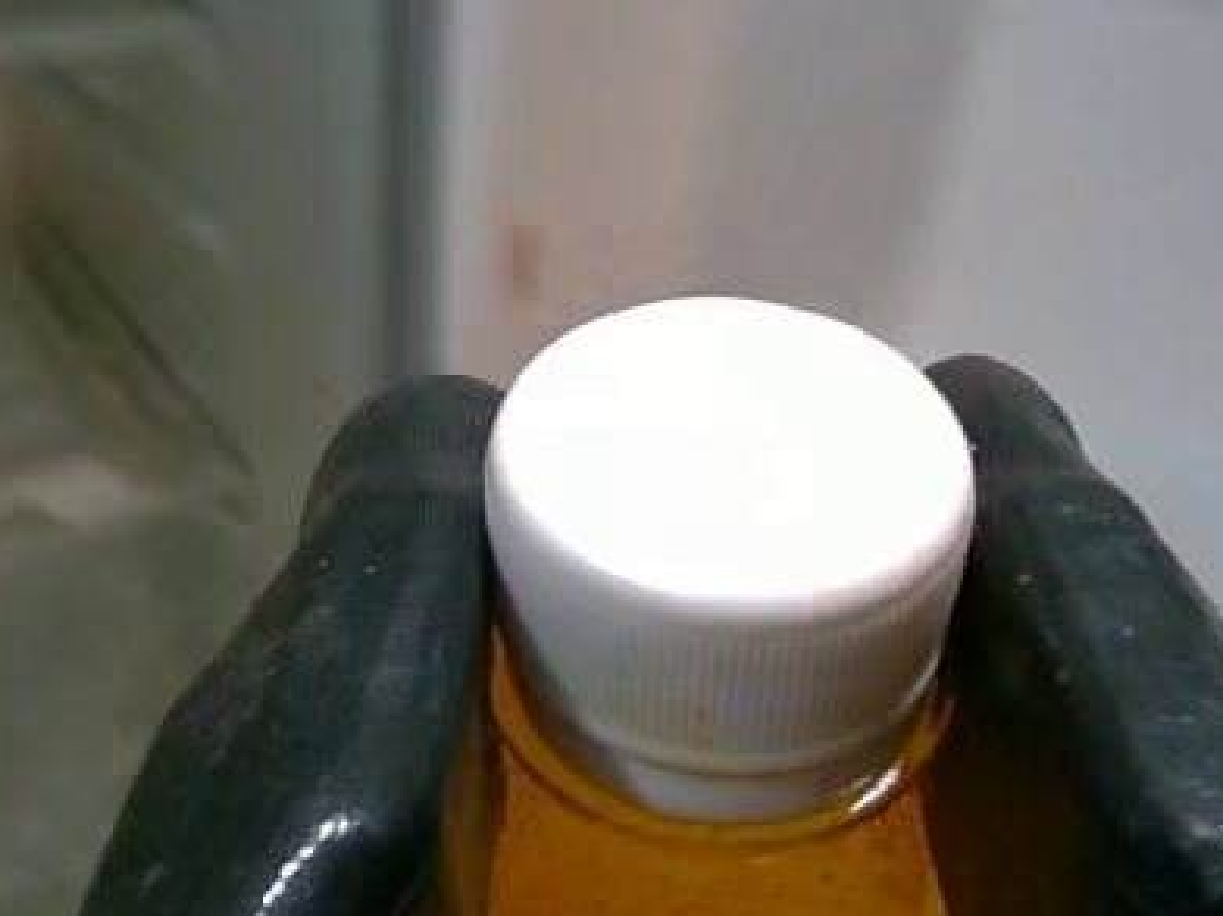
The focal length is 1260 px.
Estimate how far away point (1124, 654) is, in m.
0.062
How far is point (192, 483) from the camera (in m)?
0.476
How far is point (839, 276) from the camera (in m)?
0.285
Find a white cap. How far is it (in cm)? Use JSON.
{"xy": [733, 483], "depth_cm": 7.0}
